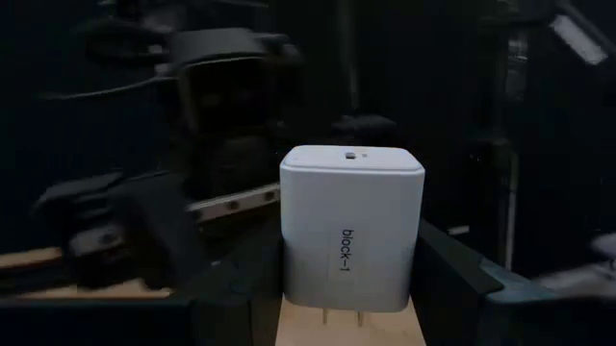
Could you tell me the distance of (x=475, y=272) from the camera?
6.6cm

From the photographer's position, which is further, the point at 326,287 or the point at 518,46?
the point at 518,46

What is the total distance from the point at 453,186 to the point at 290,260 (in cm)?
63.8

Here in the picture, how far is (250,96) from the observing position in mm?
168

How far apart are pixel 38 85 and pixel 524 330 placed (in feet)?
3.182

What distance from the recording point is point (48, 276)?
48.2cm

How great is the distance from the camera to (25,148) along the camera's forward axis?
2.395 feet

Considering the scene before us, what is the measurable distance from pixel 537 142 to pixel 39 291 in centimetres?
99.4

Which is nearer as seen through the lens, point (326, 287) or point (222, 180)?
point (326, 287)

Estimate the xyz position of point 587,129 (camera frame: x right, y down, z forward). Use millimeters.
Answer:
(640, -108, 711)

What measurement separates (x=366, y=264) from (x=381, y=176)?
1.01 inches

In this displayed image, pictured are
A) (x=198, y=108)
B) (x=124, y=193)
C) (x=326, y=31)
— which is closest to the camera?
(x=124, y=193)

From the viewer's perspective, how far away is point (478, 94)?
640 millimetres

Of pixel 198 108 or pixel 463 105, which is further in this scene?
pixel 463 105

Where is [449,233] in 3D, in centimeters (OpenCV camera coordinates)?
(29.4, 12.0, 65.3)

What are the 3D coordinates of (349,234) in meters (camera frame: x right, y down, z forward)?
(0.011, 0.016, 0.086)

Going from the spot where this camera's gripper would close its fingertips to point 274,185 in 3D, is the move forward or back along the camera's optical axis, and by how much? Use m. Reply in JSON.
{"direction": "forward", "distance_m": 0.072}

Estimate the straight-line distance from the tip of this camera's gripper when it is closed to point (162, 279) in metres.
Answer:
0.092

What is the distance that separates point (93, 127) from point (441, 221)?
0.830 metres

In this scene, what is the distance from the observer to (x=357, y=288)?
0.090 metres

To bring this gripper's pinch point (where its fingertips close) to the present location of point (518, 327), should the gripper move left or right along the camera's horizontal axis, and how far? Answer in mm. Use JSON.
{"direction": "right", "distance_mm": 24}

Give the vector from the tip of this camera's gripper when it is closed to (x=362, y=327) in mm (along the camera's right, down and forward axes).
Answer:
(49, 152, 241)

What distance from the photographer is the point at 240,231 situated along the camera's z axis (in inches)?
6.77

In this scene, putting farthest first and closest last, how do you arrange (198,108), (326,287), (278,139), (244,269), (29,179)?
1. (29,179)
2. (278,139)
3. (198,108)
4. (326,287)
5. (244,269)

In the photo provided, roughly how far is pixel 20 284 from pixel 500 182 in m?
0.878

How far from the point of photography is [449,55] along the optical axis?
24.54 inches

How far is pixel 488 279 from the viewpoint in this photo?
0.063 m
